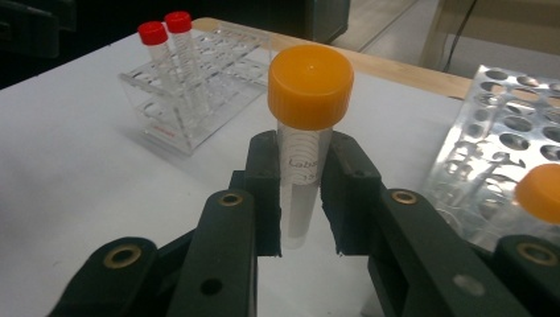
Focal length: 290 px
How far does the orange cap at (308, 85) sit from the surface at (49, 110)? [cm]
43.7

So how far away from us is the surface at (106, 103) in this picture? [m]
0.378

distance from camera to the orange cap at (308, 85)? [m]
0.061

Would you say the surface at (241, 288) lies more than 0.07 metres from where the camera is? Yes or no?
no

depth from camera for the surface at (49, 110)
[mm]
371

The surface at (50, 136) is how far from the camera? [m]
0.332

